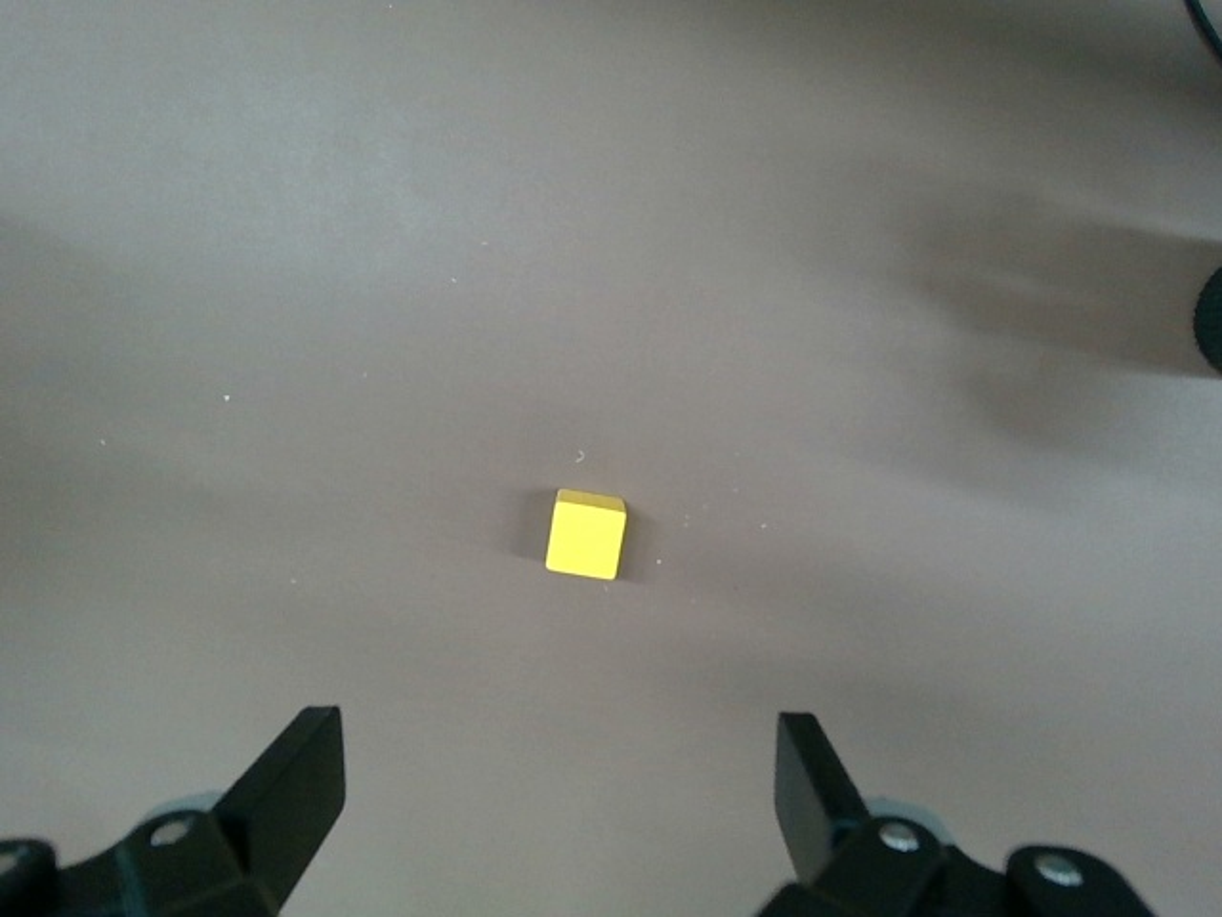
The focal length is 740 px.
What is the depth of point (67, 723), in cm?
58.6
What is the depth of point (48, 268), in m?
0.535
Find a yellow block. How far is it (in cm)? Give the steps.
Pixel: (587, 520)
Edge pixels: (552, 529), (620, 540)
Size in pixels = √((620 - 552)² + (540 - 529)²) = 69 px
Physical size ≈ 4.7 cm
Distance from the camera = focal length × physical size / size in pixels = 740 × 4.7 / 69 = 50.4 cm
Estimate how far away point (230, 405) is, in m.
0.549
